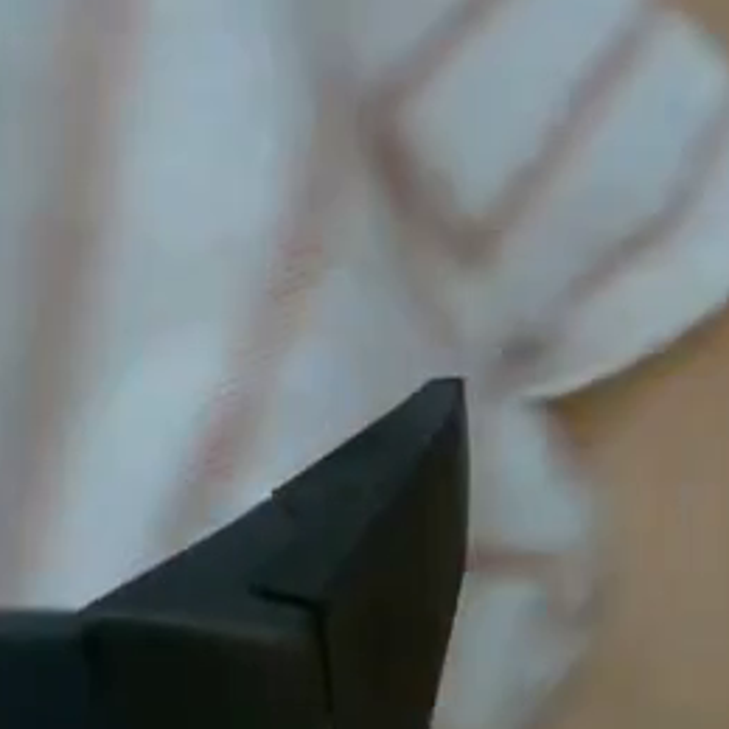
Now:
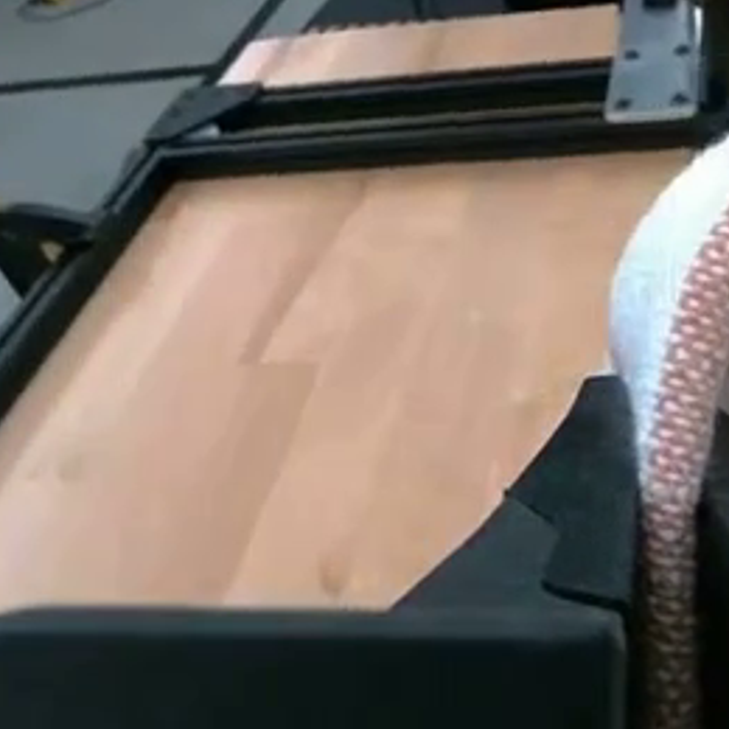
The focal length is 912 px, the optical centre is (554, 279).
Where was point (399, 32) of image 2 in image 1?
out of view
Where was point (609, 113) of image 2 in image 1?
out of view
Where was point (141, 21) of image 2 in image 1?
out of view
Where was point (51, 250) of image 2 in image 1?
out of view
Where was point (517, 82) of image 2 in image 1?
out of view
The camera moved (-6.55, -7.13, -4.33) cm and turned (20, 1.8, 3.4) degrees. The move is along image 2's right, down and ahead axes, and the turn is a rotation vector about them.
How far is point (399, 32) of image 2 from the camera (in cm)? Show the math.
Same point in image 1: out of view, so can't triangulate
Depth by eye ≈ 66.5 cm
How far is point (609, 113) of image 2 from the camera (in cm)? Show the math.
Same point in image 1: out of view, so can't triangulate
Depth by eye ≈ 49.7 cm
